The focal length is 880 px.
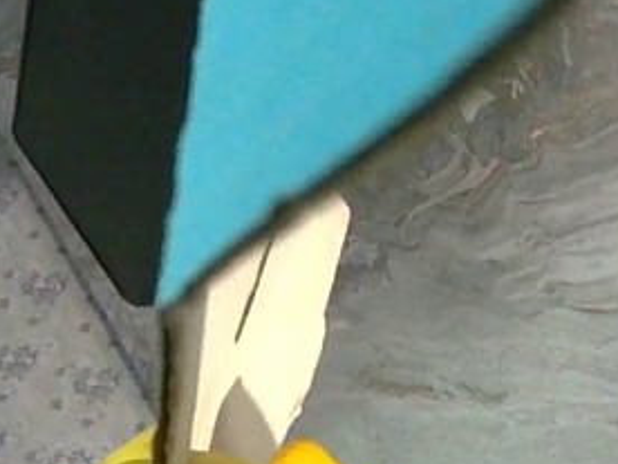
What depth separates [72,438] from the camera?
0.835 m

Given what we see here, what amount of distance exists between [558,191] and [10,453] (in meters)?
0.594

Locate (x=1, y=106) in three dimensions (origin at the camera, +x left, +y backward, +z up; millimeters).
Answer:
(333, -904, 135)

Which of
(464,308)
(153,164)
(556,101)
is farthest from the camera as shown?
(153,164)

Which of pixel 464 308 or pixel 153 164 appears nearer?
pixel 464 308

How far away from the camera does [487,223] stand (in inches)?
18.19

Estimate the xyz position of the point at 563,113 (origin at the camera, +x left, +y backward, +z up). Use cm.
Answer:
(-11.0, -40.6, 5.3)

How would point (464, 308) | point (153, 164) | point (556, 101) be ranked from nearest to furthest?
point (556, 101) → point (464, 308) → point (153, 164)

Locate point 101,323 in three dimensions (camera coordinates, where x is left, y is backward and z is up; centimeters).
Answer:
(21.7, -90.4, -9.6)

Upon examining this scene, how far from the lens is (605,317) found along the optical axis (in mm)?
432

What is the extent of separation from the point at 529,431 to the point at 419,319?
82 millimetres

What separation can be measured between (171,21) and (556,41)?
0.208 m

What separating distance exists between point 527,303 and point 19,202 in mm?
629

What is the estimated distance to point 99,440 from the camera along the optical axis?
0.850 m

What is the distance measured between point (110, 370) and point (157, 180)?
0.381 metres

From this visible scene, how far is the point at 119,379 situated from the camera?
0.885 m

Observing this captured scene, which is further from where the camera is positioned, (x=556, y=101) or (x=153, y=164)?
(x=153, y=164)

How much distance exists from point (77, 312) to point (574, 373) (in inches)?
22.57

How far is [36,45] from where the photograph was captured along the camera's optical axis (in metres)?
0.625

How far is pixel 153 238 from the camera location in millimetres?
599

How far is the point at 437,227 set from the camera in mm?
488

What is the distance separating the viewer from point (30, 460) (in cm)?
81.1
